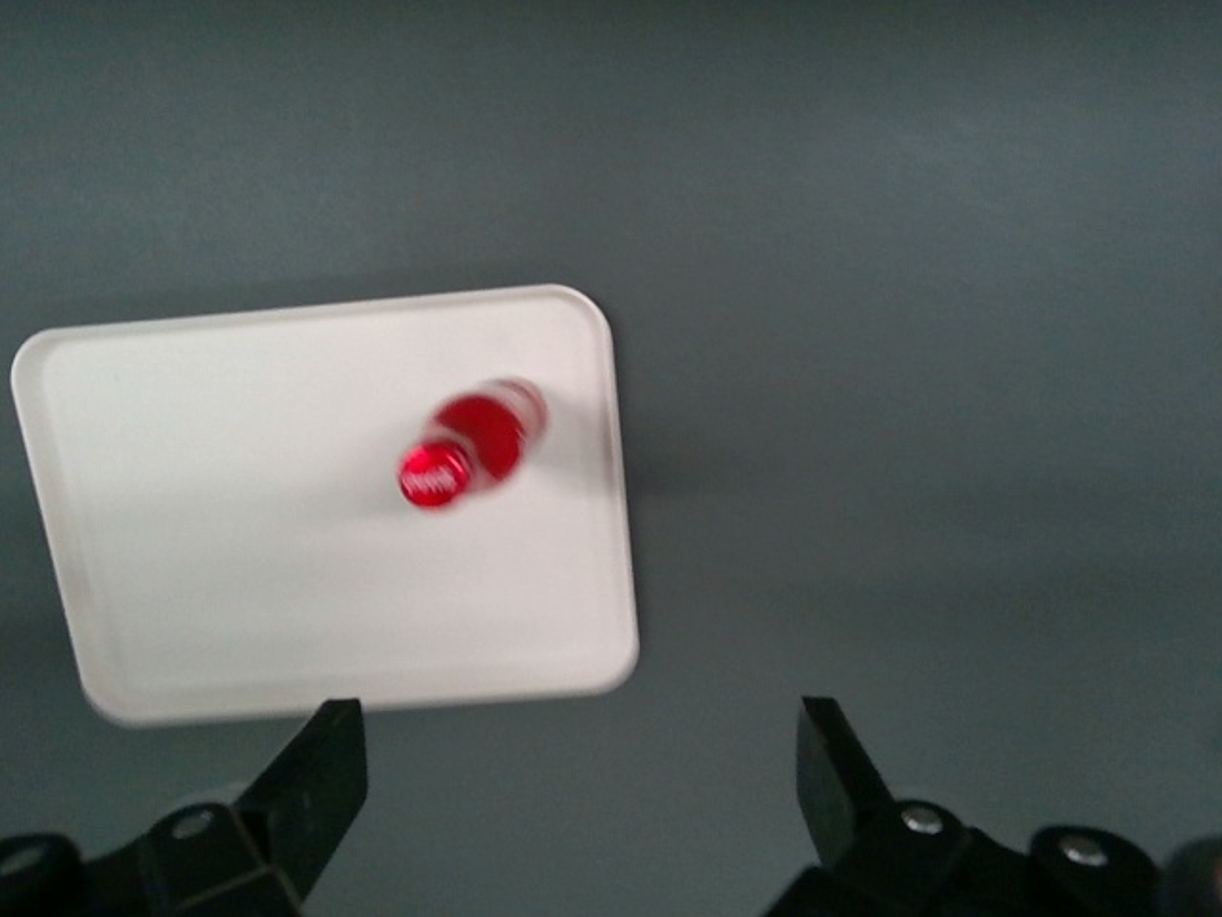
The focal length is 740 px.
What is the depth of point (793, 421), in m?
0.474
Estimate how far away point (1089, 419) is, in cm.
47.6
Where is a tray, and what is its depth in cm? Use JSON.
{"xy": [230, 535], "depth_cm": 48.1}
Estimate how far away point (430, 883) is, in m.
0.531
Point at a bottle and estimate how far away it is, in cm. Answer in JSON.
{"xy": [468, 446], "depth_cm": 31.5}
